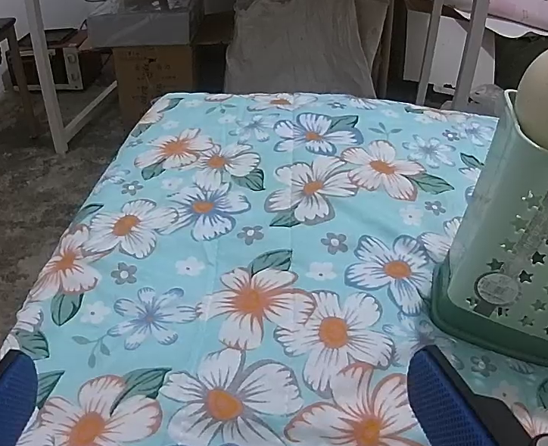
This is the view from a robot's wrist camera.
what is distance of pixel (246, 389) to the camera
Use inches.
~9.1 inches.

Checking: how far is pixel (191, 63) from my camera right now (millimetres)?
~1255 millimetres.

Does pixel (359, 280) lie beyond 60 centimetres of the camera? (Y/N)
N.

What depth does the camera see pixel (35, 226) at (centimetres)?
~106.6 centimetres.

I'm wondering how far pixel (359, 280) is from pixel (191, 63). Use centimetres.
~111.1 centimetres.

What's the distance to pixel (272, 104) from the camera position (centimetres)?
~47.2 centimetres.

